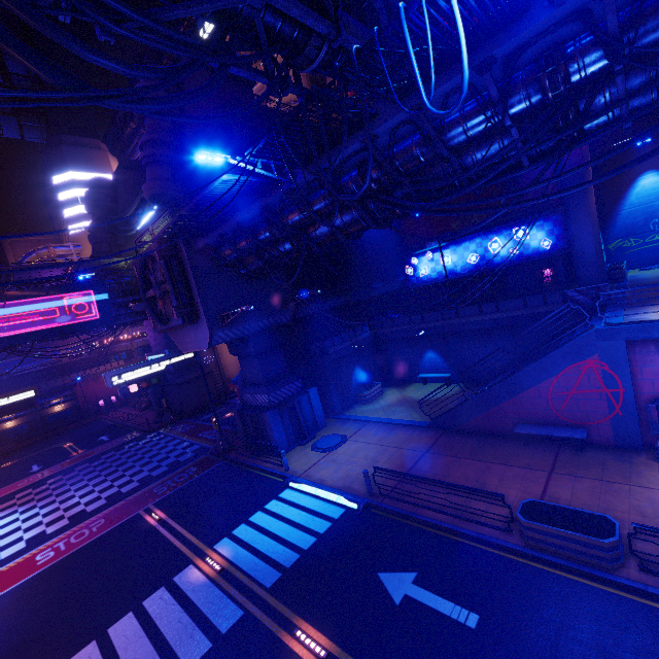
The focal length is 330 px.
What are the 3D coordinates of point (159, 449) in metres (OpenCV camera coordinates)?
(-13.64, 9.60, 26.38)

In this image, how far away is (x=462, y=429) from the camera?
16.5 metres

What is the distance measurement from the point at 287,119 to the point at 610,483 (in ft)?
47.7

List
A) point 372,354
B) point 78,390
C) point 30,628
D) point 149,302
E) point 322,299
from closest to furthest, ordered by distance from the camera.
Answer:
point 30,628 < point 149,302 < point 322,299 < point 372,354 < point 78,390

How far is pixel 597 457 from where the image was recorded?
1216 centimetres

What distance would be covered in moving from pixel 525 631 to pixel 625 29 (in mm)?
12236

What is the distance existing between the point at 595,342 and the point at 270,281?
15576 mm

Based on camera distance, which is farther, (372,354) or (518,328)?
(372,354)

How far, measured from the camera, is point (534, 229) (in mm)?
23188

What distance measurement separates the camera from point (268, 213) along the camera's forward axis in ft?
40.9

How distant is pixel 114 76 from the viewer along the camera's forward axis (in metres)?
75.7

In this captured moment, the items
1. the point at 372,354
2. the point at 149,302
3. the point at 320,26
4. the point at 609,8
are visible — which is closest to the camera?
the point at 609,8

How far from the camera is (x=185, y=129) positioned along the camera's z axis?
21641mm

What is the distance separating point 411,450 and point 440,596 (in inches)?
292

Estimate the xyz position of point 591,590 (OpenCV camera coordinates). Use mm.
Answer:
(6328, 6303, 7957)

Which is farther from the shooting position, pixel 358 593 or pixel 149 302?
pixel 149 302

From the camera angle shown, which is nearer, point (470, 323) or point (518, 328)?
point (518, 328)

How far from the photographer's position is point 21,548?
16766 mm

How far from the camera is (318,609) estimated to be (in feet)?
30.5

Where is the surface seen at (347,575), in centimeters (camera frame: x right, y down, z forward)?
(56, 758, 1017)

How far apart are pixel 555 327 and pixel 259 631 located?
62.7ft

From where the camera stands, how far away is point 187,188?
2322cm

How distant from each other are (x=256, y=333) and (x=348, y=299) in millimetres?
10088
